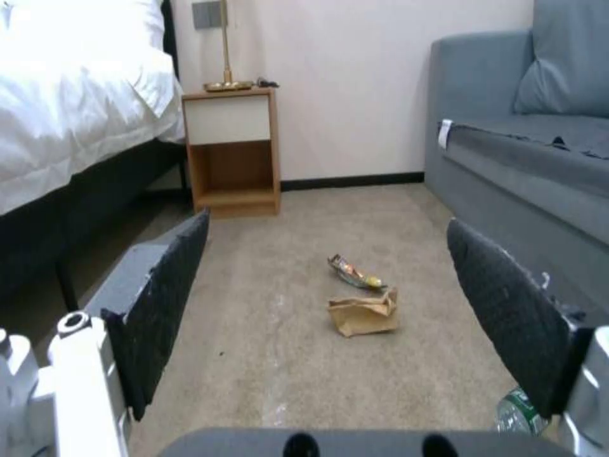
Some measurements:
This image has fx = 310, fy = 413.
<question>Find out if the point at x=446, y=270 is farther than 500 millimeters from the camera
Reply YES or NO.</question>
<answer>YES</answer>
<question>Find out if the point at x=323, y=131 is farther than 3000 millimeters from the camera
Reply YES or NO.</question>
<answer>NO</answer>
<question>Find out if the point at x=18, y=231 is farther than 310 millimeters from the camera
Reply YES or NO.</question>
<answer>YES</answer>
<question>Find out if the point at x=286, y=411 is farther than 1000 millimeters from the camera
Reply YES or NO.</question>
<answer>NO</answer>
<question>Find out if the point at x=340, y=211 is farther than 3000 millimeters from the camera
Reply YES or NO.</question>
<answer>NO</answer>
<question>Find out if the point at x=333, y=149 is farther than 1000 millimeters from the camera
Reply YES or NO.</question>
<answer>YES</answer>
